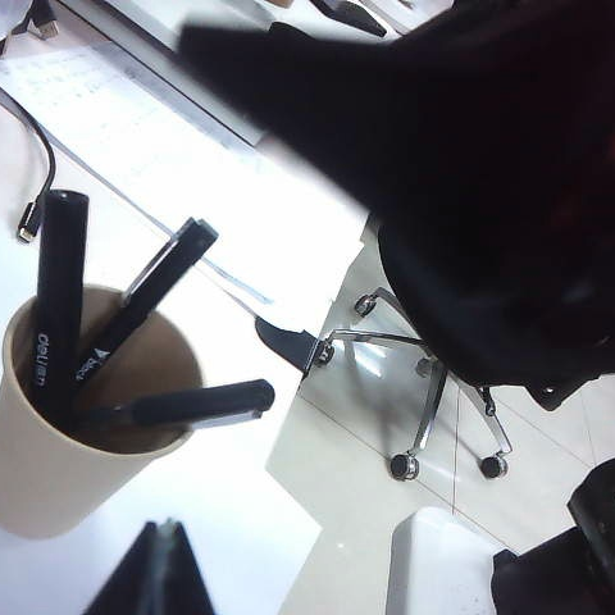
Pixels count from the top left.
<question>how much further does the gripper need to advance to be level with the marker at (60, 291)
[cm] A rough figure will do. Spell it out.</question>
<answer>Eleven centimetres.</answer>
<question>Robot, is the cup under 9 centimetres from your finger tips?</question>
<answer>No.</answer>
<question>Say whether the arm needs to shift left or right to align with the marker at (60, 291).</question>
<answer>Left.</answer>
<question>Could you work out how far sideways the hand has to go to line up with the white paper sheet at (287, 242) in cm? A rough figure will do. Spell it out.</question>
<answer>Right six centimetres.</answer>
